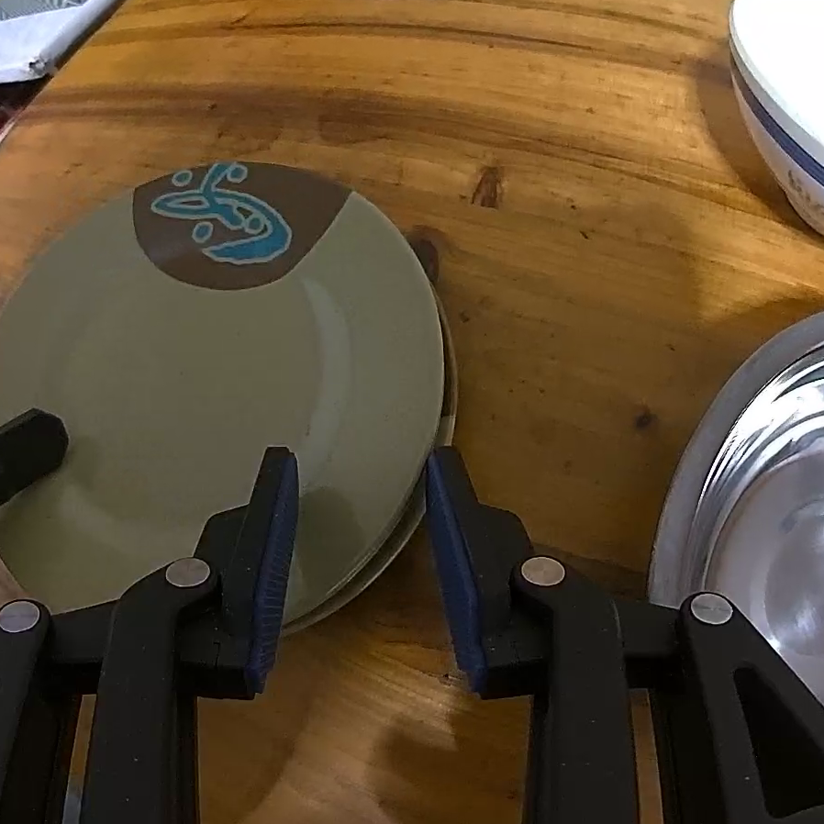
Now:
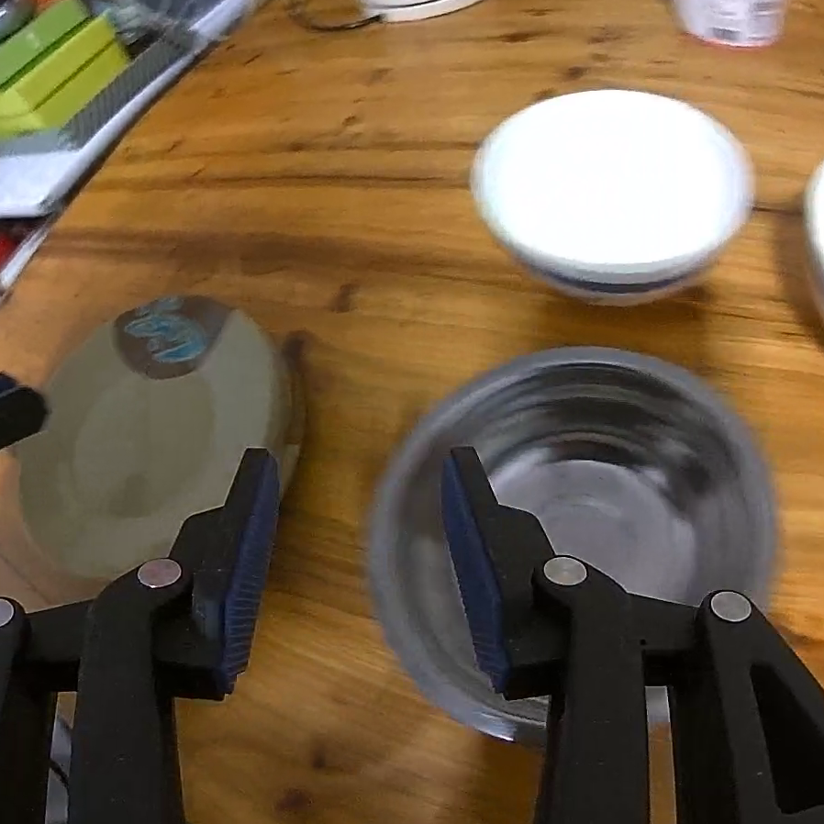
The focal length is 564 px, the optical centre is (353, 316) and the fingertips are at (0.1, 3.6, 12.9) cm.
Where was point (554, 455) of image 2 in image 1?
[810, 447]
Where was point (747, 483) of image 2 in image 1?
out of view
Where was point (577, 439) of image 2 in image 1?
out of view
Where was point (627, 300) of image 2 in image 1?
out of view
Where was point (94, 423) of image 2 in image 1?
[97, 343]
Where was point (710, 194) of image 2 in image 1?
out of view
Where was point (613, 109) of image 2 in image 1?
out of view
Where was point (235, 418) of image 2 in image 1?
[360, 356]
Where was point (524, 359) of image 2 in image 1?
[812, 321]
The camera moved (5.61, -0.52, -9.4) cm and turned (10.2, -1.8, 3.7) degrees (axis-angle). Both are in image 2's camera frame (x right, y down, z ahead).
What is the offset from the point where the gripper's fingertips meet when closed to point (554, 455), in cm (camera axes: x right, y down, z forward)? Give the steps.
Same point in image 1: (810, 447)
Lens distortion: too large to triangulate
Depth by eye: about 19.3 cm
Right of the camera: about 7.3 cm
Down from the camera: about 5.1 cm
From the fingertips = (right, down, depth) - fingertips = (7.3, 5.1, 19.3) - (0.1, 3.6, 12.9) = (7.2, 1.5, 6.4) cm
If I closed now, would that point be between the fingertips? no
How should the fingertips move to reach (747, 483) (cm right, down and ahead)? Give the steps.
Same point in image 1: out of view, so can't triangulate
Depth by eye: about 13.6 cm
Right of the camera: about 12.0 cm
Down from the camera: about 5.1 cm
From the fingertips = (right, down, depth) - fingertips = (12.0, 5.1, 13.6) - (0.1, 3.6, 12.9) = (11.9, 1.5, 0.7) cm
If I closed now, would that point be between the fingertips? no
